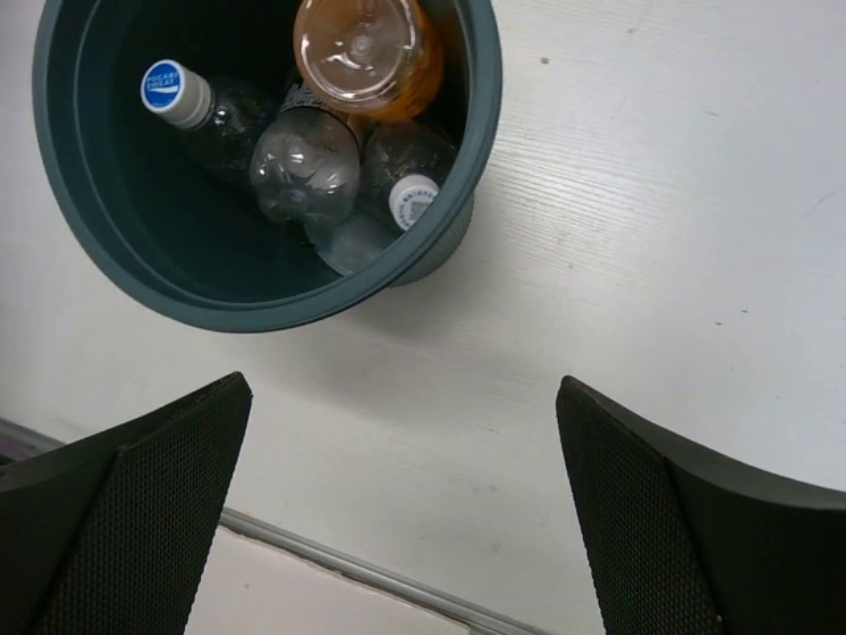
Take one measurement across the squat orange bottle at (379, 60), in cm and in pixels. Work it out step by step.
Actual size: about 7.7 cm
Edges: (296, 60), (443, 60)
Apparent size = 443 - 296 = 147 px
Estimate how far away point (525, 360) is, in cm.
45.1
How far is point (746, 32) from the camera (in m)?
0.414
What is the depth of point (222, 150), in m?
0.318
